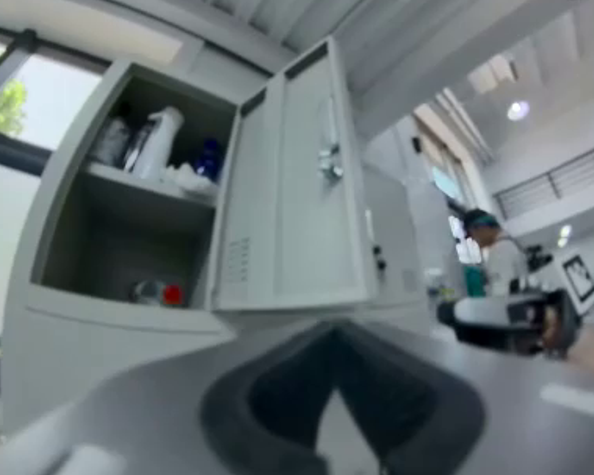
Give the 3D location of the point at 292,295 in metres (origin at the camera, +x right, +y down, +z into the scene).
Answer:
(-0.006, 0.063, 0.255)

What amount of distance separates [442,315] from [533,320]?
0.314 feet

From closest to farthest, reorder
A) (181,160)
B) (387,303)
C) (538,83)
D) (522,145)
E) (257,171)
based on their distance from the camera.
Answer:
(257,171) < (387,303) < (181,160) < (538,83) < (522,145)

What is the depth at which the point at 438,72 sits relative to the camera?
105.0 centimetres

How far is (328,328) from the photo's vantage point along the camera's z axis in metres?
0.108

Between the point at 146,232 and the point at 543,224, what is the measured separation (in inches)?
281.83

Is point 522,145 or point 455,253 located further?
point 522,145

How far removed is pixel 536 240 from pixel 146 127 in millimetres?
7293

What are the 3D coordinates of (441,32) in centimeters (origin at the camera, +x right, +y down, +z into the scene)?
(85.2, -124.6, 94.6)

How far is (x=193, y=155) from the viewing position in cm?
63.1

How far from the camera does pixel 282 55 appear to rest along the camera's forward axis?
3.848ft

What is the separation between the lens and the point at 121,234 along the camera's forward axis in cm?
60.6

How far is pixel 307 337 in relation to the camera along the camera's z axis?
9.8cm

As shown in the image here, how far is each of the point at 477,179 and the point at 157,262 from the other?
6473 mm

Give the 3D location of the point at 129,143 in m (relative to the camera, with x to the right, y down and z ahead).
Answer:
(-0.353, -0.182, 0.422)

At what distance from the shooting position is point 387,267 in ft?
1.991

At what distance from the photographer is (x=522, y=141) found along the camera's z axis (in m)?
4.128

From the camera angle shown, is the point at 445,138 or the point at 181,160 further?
the point at 445,138

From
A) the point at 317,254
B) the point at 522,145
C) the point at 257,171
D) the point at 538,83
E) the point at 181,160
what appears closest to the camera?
the point at 317,254

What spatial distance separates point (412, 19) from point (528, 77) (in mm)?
4878

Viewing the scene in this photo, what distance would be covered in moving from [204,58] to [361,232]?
4.388ft

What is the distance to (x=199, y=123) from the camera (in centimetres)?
51.3

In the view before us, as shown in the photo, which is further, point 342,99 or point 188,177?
point 188,177
